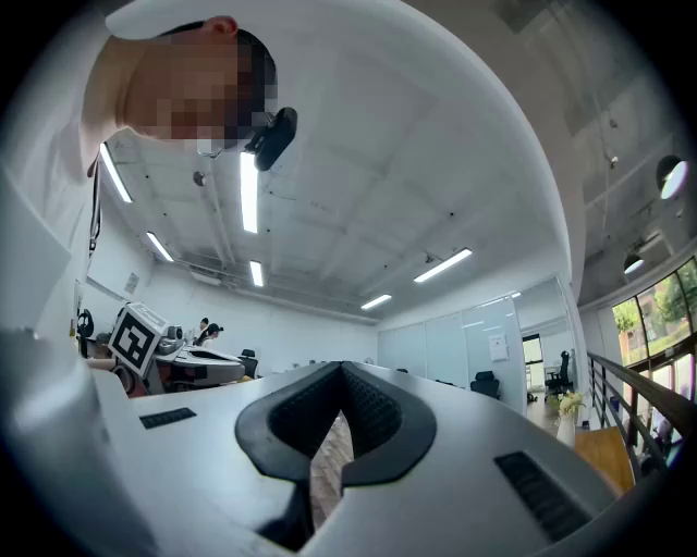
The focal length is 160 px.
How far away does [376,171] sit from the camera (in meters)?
2.191

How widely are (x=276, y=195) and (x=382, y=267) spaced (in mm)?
3134

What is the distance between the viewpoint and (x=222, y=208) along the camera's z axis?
2694 mm

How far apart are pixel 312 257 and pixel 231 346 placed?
349.4cm

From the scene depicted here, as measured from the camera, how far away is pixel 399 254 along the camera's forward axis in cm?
389.4

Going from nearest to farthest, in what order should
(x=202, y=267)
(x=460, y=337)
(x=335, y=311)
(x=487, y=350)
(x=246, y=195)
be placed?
(x=246, y=195) < (x=487, y=350) < (x=460, y=337) < (x=202, y=267) < (x=335, y=311)

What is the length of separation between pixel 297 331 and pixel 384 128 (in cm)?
528.4

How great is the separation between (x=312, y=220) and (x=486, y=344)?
4.270 metres

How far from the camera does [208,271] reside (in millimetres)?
3968

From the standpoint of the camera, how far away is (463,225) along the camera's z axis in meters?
2.604

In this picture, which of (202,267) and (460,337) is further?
(202,267)

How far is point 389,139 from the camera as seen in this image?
175.0cm

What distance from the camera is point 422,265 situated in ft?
13.079

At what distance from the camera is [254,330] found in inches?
176.07

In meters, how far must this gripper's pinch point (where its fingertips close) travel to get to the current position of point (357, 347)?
5.900

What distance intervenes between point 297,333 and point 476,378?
4750 millimetres

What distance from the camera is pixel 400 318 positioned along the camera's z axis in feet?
16.843

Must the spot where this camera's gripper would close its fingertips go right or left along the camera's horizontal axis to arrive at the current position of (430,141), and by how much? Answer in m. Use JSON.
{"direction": "right", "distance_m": 1.116}

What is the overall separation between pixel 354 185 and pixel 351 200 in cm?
31.1

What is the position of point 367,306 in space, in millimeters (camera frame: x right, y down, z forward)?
(590, 739, 4676)

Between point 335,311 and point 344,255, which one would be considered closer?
point 344,255

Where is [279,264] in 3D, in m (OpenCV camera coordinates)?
(-2.034, -0.472, 4.758)

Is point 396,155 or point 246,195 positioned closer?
point 246,195

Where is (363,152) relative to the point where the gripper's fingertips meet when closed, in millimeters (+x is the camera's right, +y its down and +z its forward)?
(233, -1830, 1849)

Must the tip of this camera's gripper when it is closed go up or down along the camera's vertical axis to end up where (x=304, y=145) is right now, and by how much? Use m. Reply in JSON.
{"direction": "up", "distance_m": 1.937}

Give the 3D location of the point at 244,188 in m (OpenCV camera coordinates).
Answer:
(-1.102, -0.991, 1.480)

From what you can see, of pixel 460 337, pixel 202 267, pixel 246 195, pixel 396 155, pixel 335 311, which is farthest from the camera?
pixel 335 311
